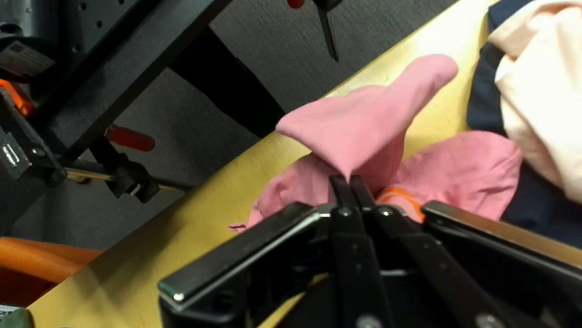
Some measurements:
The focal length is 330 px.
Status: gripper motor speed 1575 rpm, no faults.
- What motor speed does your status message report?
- The reported gripper motor speed is 1575 rpm.
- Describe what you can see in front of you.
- My black gripper is holding a piece of pink fabric above a yellowish surface, with more fabric in a cream colour and a dark colour on the right. On the left there is dark metal framing with some clamps that have red and orange parts, and a grey floor lies beyond the edge of the surface.
- Give me the range from the camera to the spot at (185, 120). Give it in cm. Reply in plain English.
- From the viewpoint of this photo, the spot at (185, 120) is 129 cm away.
- Checking: how far is the spot at (333, 67) from my camera right now? Give it in cm. Reply in plain English.
- The picture puts the spot at (333, 67) at a depth of 116 cm.
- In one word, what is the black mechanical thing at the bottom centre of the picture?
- Gripper
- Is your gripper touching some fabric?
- Yes, it is.
- For this image, is the camera closer to the pink cloth at (358, 123) or not, when compared with the spot at (45, 47)?
- yes
- Depth estimate for the spot at (298, 29), please. Give it in cm. Reply in plain English.
- The range from the camera to the spot at (298, 29) is 121 cm.
